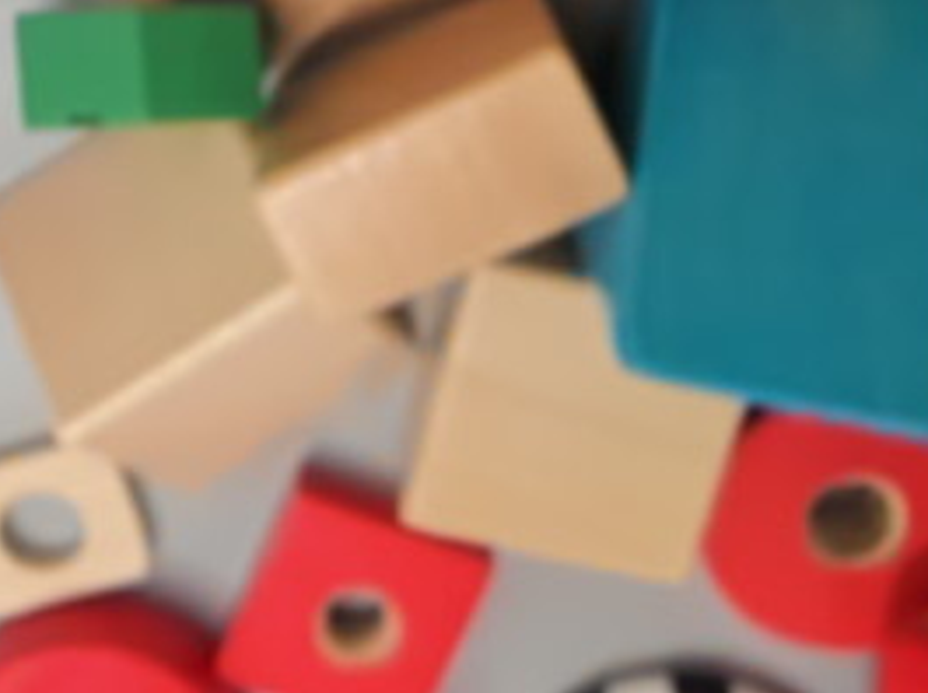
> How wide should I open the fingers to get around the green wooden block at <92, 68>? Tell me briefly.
The green wooden block at <92, 68>: about 1.5 cm.
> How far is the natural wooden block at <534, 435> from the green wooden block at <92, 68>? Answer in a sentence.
My estimate is 8.5 cm.
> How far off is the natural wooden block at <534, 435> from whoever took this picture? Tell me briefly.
Roughly 26.0 cm.
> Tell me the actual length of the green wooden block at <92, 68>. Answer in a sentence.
It's about 3.1 cm long.
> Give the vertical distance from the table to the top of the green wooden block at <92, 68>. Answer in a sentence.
It reaches 3.6 cm.
